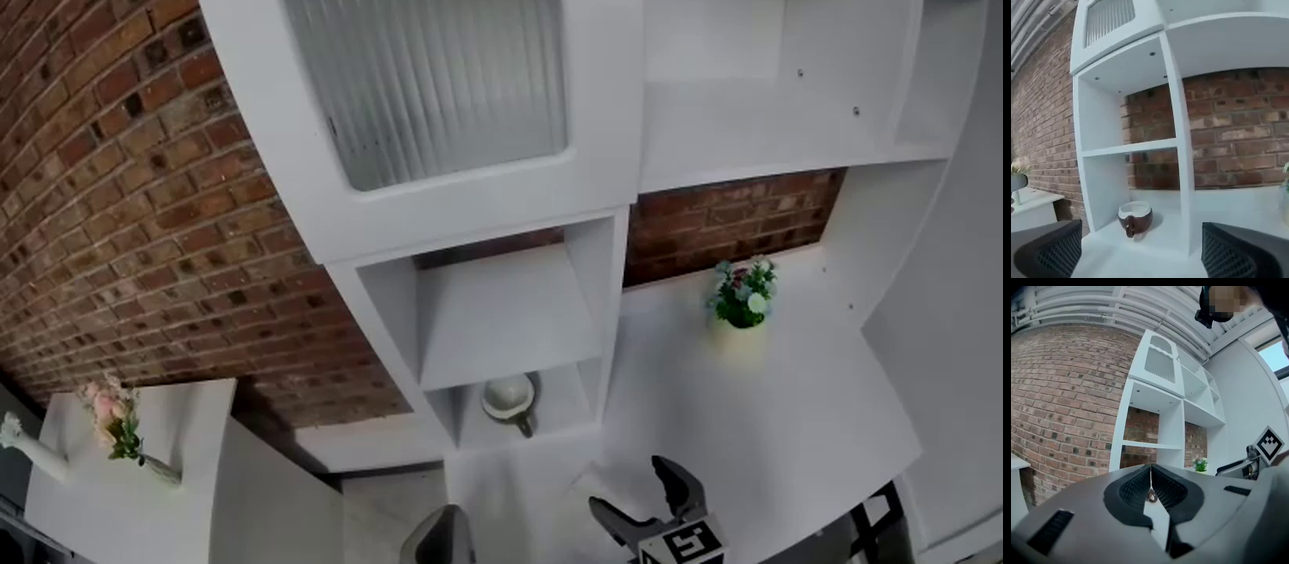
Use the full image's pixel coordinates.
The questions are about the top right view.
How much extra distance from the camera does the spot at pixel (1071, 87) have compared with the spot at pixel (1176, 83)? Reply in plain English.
The spot at pixel (1071, 87) is 0.550 m farther back.
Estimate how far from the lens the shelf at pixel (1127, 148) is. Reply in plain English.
About 0.269 m.
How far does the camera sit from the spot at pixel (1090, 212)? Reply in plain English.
About 0.307 m.
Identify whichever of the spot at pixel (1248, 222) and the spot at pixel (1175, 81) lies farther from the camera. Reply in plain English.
The spot at pixel (1248, 222) is farther.
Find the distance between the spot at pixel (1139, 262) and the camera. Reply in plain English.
Depth: 0.197 m.
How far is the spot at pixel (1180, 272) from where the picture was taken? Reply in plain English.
Its depth is about 0.163 m.
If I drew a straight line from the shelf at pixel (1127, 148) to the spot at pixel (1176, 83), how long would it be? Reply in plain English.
Best guess: 0.163 m.
